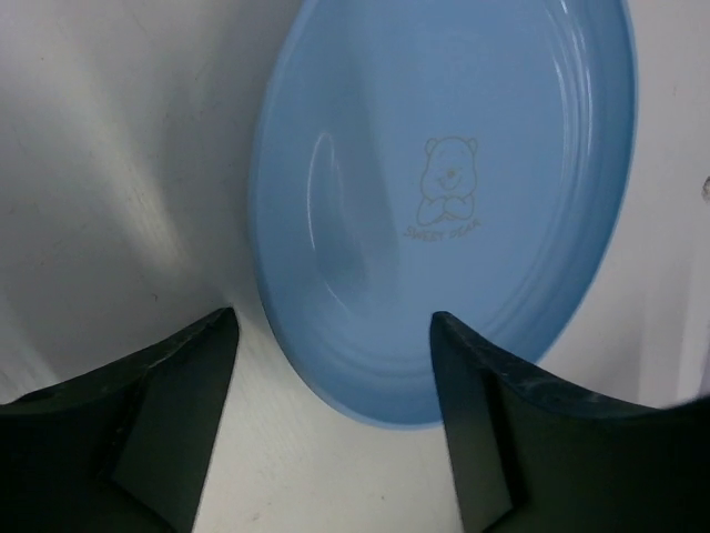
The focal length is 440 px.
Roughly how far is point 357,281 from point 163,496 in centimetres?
10.4

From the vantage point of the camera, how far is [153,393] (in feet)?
0.295

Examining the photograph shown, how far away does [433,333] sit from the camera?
0.146 meters

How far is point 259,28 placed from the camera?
129 mm

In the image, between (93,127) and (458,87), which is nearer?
(93,127)

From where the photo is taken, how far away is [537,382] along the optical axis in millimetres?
84

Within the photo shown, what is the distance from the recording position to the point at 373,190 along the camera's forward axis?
0.554 ft

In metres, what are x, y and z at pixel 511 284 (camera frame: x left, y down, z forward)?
(-0.087, 0.007, 0.228)

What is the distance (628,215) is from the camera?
0.945ft

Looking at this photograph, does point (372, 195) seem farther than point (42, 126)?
Yes

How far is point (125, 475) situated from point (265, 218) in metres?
0.084

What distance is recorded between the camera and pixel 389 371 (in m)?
0.192

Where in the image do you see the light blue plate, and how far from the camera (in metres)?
(444, 200), 0.190 metres

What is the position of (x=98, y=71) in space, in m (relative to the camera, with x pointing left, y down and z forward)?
(0.064, -0.051, 0.111)

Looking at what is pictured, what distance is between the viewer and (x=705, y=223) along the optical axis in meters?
0.364

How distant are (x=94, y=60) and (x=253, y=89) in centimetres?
4.3

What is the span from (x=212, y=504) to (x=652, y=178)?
1.070ft

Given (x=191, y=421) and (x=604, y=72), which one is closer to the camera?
(x=191, y=421)
